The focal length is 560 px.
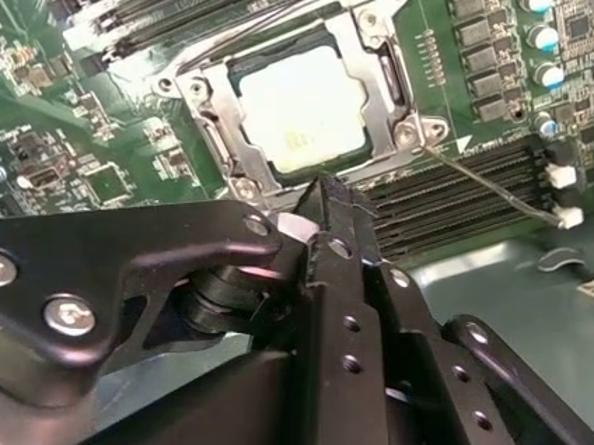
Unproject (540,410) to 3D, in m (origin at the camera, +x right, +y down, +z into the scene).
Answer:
(0.044, 0.034, 0.098)

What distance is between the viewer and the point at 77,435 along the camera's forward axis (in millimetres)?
67

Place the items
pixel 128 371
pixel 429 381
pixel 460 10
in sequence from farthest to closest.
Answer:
1. pixel 128 371
2. pixel 460 10
3. pixel 429 381

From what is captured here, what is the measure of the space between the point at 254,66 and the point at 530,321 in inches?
5.67

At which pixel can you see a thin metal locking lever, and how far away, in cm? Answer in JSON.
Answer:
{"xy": [486, 186], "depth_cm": 23.7}

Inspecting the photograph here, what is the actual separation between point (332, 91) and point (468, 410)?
0.151m

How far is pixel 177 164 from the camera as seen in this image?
0.237 meters

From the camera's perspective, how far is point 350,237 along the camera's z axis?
0.133 m

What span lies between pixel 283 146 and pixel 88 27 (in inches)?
3.31

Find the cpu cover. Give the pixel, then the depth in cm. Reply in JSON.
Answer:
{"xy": [390, 73], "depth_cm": 21.0}

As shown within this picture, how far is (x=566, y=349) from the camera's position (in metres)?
0.197

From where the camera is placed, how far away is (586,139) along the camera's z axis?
0.226 meters

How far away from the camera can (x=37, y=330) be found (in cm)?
6.5

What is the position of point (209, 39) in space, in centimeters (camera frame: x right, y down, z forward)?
(-3.2, -6.8, 20.9)

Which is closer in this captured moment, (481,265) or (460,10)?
(460,10)

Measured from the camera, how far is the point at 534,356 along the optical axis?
20.1 centimetres

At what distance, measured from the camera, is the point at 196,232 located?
10.0 centimetres

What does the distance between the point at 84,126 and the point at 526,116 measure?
179 mm
